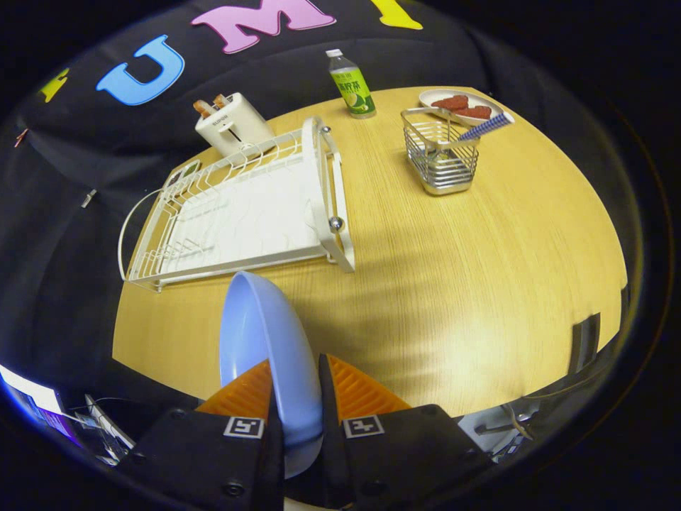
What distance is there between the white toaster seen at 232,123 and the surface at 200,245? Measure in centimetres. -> 29.2 centimeters
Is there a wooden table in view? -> yes
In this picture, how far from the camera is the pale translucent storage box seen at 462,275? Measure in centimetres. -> The camera can't see the pale translucent storage box from here.
